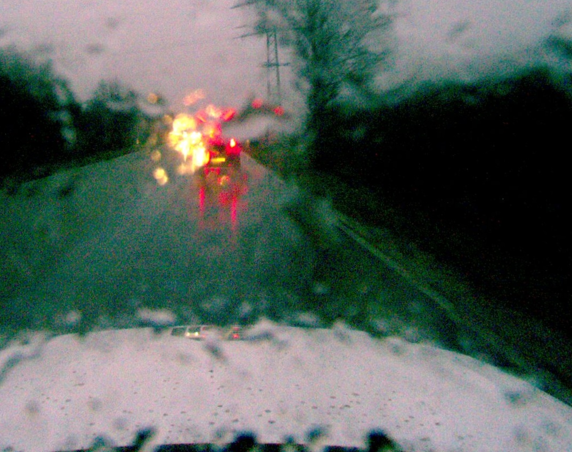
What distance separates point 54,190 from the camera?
42.7ft

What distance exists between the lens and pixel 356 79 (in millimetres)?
26654

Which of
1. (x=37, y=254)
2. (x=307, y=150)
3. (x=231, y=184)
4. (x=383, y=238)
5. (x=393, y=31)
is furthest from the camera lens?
(x=307, y=150)

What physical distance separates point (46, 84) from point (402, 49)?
66.6 ft

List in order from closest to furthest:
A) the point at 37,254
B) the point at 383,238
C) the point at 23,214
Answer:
1. the point at 37,254
2. the point at 383,238
3. the point at 23,214

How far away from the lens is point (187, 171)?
17317mm

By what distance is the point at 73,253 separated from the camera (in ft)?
20.9

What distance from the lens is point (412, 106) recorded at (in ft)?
44.8

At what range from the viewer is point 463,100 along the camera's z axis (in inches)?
355

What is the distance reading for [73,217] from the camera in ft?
29.5

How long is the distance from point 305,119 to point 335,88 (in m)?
2.22

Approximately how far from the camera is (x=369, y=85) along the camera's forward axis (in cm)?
2374

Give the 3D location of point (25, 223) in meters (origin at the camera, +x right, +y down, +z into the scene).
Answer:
(-4.38, 0.00, 8.28)

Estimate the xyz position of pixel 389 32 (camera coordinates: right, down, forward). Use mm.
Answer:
(4901, -9106, 24527)

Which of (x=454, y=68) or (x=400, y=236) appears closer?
(x=400, y=236)

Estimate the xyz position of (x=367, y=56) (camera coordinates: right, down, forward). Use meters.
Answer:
(3.81, -7.80, 24.04)

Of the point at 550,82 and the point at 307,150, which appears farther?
the point at 307,150

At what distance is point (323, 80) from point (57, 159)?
1700 centimetres

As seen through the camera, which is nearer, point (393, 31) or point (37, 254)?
point (37, 254)

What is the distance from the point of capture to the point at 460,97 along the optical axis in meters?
10.6

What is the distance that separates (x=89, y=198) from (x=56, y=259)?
17.7ft

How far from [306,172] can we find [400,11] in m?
11.1

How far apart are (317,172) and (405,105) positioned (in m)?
3.98
